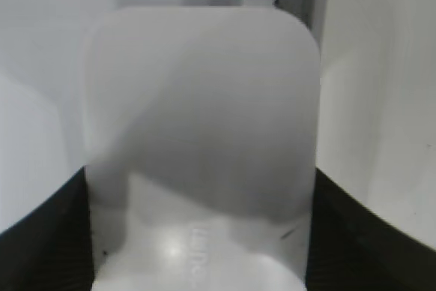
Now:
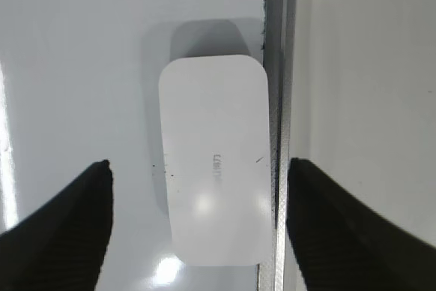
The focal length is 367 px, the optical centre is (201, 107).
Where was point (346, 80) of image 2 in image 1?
[404, 65]
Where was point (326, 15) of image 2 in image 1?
out of view
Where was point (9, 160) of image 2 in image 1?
out of view
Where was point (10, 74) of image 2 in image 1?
out of view
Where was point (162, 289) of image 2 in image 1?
out of view
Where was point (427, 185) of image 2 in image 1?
out of view
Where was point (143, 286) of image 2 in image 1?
out of view
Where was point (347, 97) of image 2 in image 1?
[402, 91]
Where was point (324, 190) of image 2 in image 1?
on the gripper
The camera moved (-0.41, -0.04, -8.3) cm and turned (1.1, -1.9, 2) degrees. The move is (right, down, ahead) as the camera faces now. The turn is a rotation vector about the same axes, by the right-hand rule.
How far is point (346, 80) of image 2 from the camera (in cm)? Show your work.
Match in image 1: (404, 65)
Lens distortion: small
Without the rotation = (404, 65) rotated by (-1.1, 1.9, -2) degrees = (418, 64)
Disparity in x = 418 - 346 = 72 px
Pixels from centre = 418 - 201 = 217 px
Depth = (focal length * move right - pixels from centre * move ahead) / disparity = (367 * (-0.41) - 217 * (-8.3)) / 72 = (-150.47 - (-1801.1)) / 72 = 1650.63 / 72 = 22.9 cm
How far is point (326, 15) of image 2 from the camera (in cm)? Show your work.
Match in image 1: out of view, so can't triangulate
Depth ~ 22.0 cm
